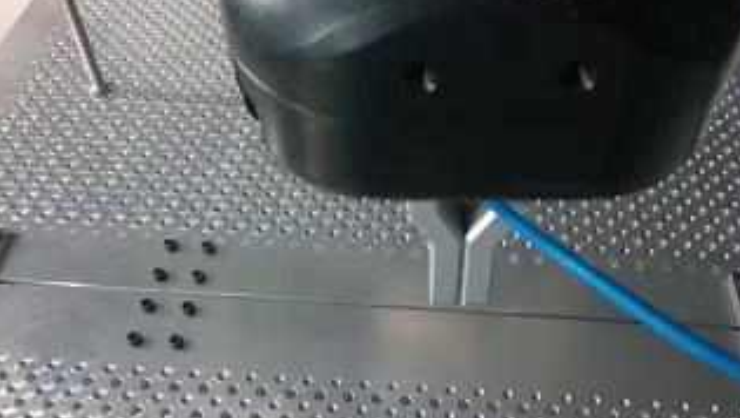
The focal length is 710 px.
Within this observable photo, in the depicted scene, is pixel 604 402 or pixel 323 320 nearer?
pixel 604 402

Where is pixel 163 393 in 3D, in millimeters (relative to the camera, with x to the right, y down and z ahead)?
(-141, 127, 492)

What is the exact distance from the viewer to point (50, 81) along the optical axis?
29.05 inches

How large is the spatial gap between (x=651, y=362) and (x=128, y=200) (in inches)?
17.37

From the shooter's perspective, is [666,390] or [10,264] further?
[10,264]

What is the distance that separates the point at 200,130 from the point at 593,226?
36.8 centimetres

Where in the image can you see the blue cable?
(651, 325)

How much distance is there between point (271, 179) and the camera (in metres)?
0.637

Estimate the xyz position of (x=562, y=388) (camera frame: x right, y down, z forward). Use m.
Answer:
(0.134, 0.125, 0.486)

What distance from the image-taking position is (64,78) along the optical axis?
0.742 metres

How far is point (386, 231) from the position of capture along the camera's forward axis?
0.591m

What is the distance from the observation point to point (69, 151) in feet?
2.182

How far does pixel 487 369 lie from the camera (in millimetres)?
498

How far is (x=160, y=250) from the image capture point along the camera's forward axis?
0.582 m

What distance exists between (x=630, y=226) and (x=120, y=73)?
0.516 metres

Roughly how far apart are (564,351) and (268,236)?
0.829 feet

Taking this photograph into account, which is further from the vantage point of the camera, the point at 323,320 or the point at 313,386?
the point at 323,320

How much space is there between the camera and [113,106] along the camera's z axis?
709mm
